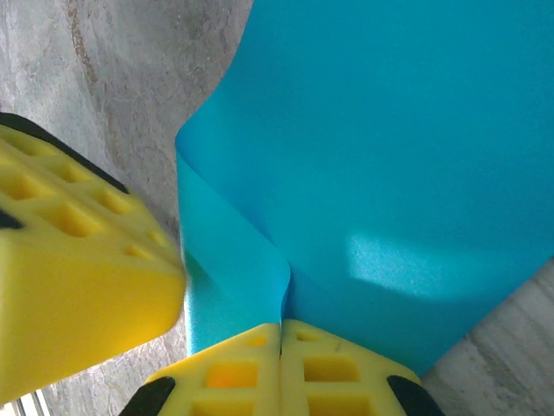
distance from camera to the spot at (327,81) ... 9 centimeters
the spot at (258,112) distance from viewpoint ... 10 centimeters
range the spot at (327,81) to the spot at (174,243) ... 8 centimeters
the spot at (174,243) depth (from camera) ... 13 centimeters
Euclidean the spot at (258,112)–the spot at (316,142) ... 2 centimeters
